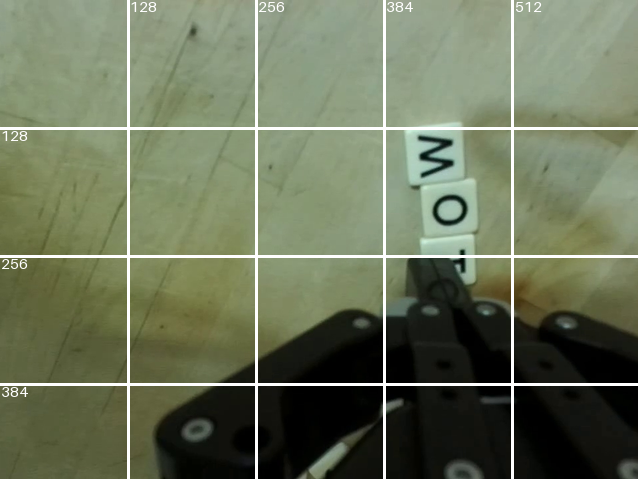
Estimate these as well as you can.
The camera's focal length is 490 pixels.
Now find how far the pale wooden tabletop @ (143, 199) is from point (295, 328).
Around 7.0 centimeters
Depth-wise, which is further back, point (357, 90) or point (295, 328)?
Point (295, 328)
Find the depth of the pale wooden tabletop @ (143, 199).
Around 17.0 centimeters
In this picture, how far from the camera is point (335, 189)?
Around 16.6 centimeters
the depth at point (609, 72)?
Around 15.0 centimeters
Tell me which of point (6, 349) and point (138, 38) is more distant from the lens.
Point (6, 349)
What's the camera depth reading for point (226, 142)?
Around 16.2 centimeters
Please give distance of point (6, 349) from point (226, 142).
Around 11.8 centimeters
